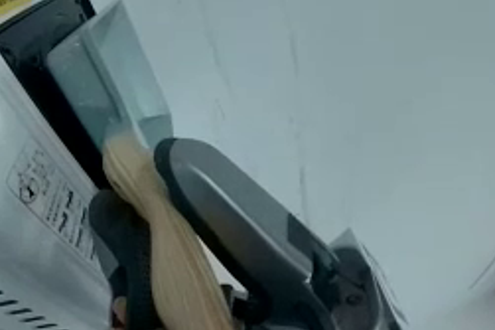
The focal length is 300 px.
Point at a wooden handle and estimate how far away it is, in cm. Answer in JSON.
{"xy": [194, 315], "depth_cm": 9.5}
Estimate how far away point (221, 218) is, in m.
0.110
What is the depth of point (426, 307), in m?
1.322
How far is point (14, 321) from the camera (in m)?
0.157
